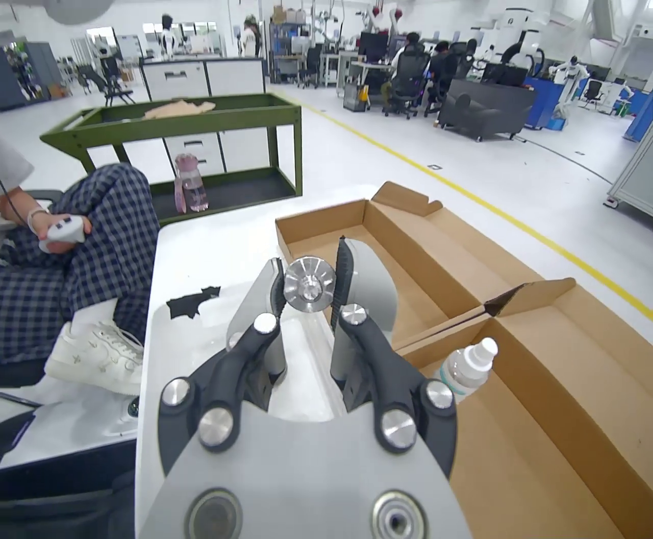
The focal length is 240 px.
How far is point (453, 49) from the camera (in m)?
3.36
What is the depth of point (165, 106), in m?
0.87
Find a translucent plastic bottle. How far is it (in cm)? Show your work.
Pixel: (466, 369)
Edges: (456, 350), (484, 382)
Size in the image = sqrt((484 - 456)^2 + (382 - 350)^2) = 43 px
Actual size: about 4.0 cm
Depth = focal length * actual size / size in the image = 240 * 4.0 / 43 = 22.3 cm
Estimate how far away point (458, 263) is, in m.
0.42
